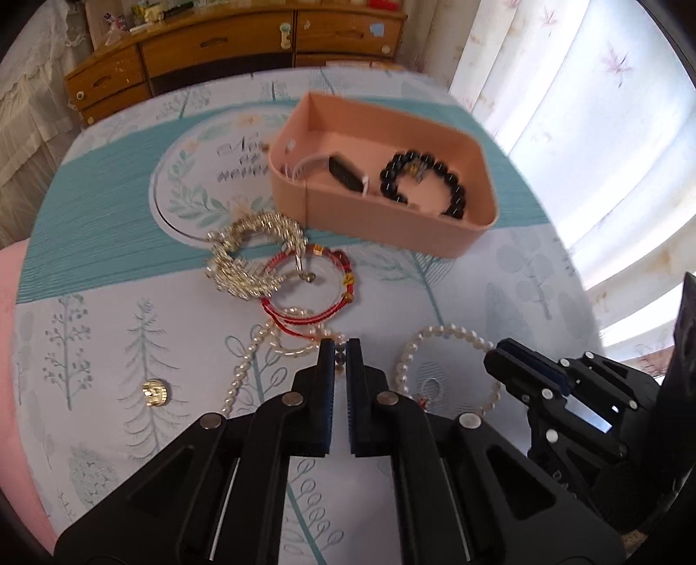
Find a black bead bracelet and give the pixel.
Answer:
[456,191]

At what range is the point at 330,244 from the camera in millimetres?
197

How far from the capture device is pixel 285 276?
0.574ft

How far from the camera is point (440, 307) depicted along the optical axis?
18.6cm

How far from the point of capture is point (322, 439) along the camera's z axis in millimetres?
67

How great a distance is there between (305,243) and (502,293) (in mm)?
167

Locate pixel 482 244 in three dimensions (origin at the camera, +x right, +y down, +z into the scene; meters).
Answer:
(0.127, -0.026, 0.216)

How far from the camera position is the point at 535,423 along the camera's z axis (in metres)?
0.092

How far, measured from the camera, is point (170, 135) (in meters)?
0.241

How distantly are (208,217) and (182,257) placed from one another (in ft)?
0.131

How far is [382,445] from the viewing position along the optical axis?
6.7 centimetres

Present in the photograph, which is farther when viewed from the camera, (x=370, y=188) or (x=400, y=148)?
(x=400, y=148)

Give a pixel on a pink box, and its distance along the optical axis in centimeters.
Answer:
[391, 226], 18.0 centimeters

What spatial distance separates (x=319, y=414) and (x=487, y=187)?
0.690ft

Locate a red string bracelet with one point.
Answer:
[313,300]

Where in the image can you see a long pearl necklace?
(243, 366)

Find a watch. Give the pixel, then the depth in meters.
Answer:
[343,174], 0.207 meters

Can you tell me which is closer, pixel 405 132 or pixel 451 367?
pixel 451 367

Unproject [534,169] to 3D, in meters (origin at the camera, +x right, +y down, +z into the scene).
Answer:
(0.347, -0.185, 0.361)

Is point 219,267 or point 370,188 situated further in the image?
point 370,188

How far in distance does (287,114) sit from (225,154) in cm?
9.2

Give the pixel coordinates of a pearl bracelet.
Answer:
(443,339)

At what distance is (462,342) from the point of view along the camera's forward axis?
176mm
